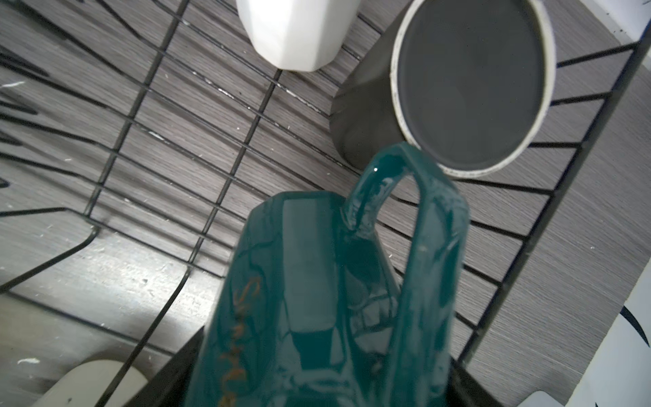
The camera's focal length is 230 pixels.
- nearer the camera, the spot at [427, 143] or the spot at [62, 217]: The spot at [427, 143]
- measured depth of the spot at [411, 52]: 9.1 cm
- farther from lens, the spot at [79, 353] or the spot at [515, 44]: The spot at [79, 353]
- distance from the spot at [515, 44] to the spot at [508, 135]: 3.6 cm
